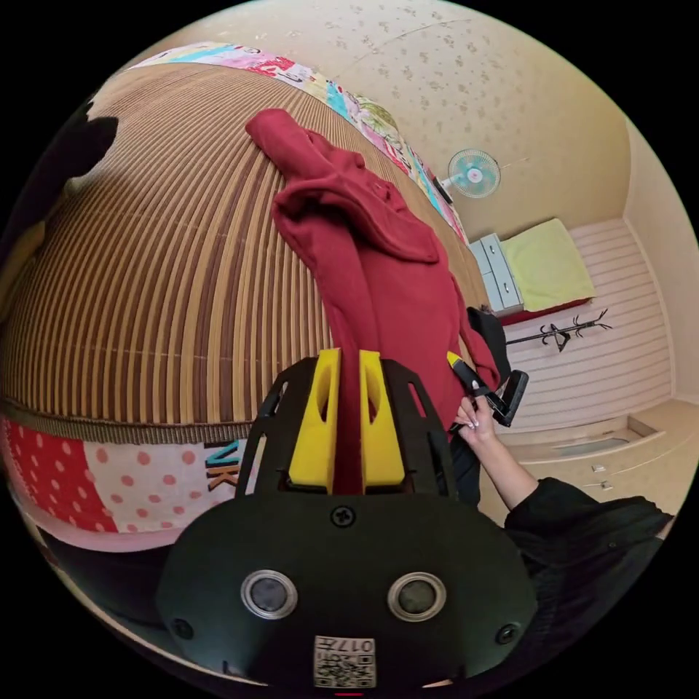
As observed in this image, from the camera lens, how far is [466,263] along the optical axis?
1.130 metres

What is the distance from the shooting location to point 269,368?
0.616 feet

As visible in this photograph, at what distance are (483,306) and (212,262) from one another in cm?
134.2

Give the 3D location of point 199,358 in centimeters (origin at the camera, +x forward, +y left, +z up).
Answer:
(14.2, 12.6, -0.1)

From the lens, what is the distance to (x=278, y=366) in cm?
19.4

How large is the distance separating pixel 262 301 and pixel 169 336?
97mm

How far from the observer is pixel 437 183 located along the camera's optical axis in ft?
4.570

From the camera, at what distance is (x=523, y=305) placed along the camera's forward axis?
212.9cm

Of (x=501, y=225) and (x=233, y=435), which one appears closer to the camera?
(x=233, y=435)

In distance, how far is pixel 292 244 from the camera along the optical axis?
22.7 cm

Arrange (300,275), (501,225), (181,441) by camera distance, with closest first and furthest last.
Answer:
(181,441) < (300,275) < (501,225)

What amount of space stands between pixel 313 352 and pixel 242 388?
0.286 ft

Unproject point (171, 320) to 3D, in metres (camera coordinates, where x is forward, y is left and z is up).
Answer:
(0.128, 0.149, 0.030)

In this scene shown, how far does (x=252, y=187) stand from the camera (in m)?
0.197

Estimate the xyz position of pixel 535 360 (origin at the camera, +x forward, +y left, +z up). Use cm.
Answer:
(233.0, -270.0, -4.4)

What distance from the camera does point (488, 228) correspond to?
222.6 cm

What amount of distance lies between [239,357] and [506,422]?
1.987ft

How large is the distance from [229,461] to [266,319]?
139 millimetres

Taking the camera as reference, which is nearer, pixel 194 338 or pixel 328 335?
pixel 194 338

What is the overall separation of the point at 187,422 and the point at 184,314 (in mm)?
89

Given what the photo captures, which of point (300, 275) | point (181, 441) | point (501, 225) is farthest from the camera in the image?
point (501, 225)

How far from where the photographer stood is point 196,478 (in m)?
0.125

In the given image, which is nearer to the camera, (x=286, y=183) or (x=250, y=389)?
(x=250, y=389)
